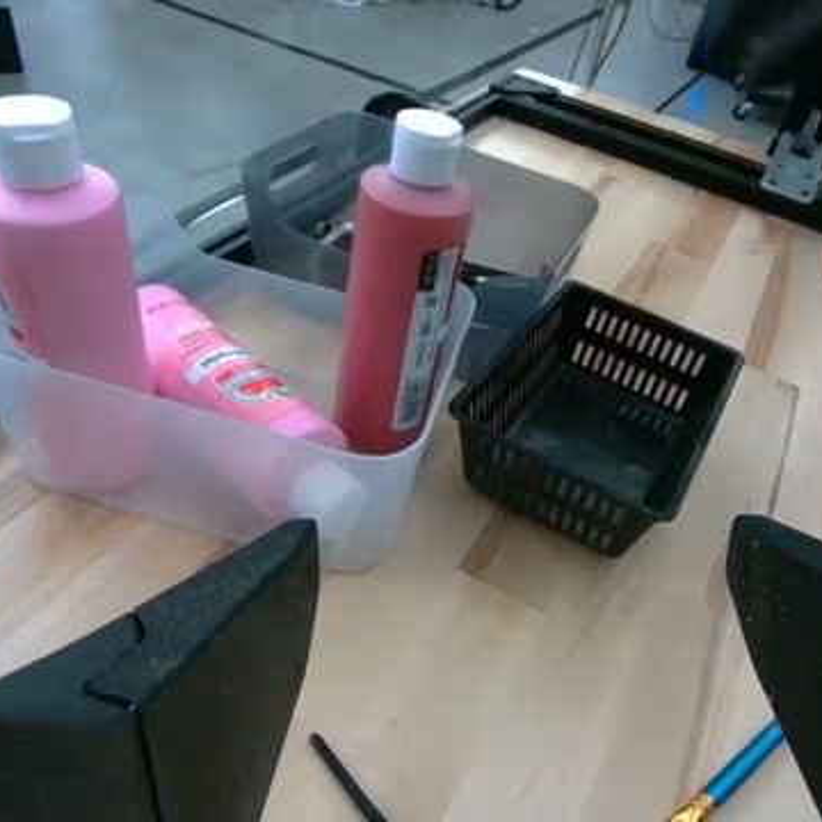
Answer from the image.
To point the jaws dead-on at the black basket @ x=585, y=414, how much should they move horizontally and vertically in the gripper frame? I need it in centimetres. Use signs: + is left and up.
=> (-6.2, -8.9)
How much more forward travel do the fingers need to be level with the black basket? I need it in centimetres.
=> 30.9
